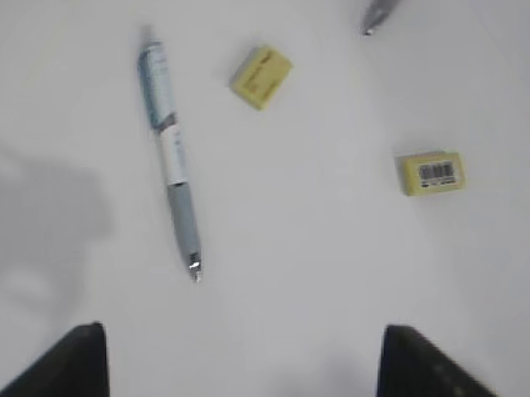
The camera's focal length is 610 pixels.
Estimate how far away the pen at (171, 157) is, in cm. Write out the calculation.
Actual span ≈ 14.3 cm
Opposite edges: (146, 35), (197, 281)
Apparent span = √((197 - 146)² + (281 - 35)²) = 251 px
Distance from the camera = focal length · actual span / apparent span = 610 · 14.3 / 251 = 34.8 cm
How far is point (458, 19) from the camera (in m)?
0.38
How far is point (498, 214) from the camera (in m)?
0.36
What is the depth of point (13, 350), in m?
0.32
